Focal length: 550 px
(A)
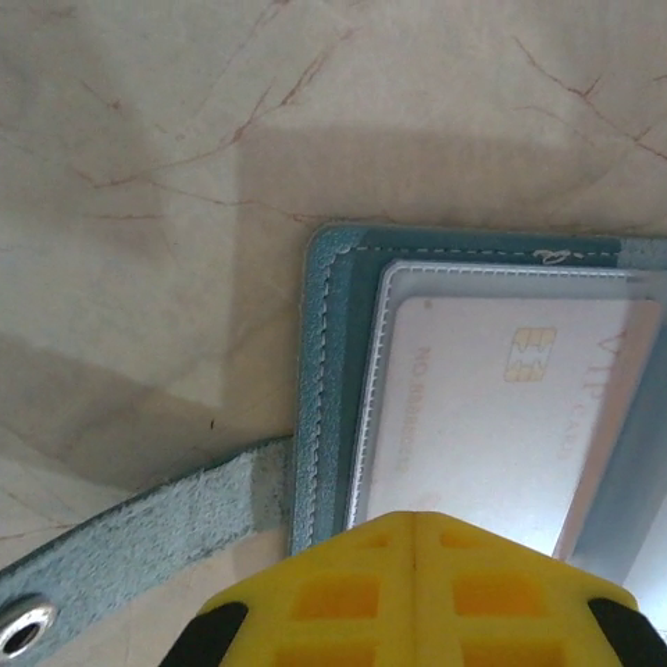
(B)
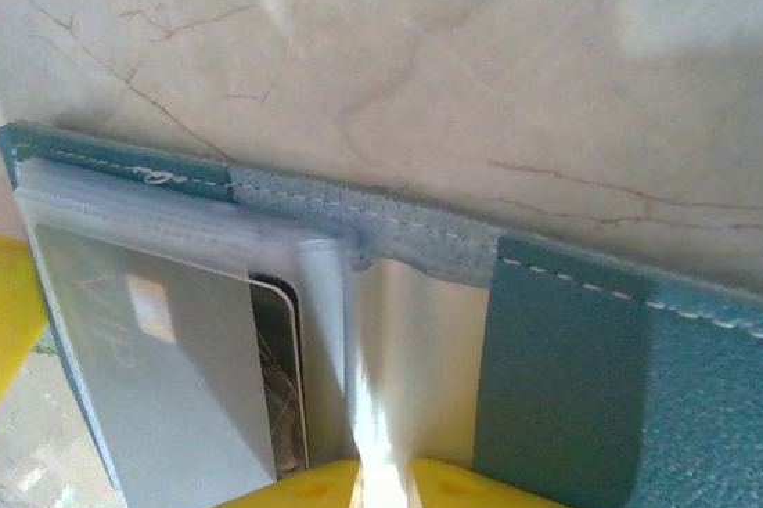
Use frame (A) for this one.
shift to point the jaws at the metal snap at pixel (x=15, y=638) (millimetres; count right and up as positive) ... (-68, -14)
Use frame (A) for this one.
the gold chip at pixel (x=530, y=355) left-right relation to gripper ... right
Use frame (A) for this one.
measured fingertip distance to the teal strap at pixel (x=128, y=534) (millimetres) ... 51
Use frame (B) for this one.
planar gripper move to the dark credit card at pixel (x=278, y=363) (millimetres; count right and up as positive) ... (-16, 26)
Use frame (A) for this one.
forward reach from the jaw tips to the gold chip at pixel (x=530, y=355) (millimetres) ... 21
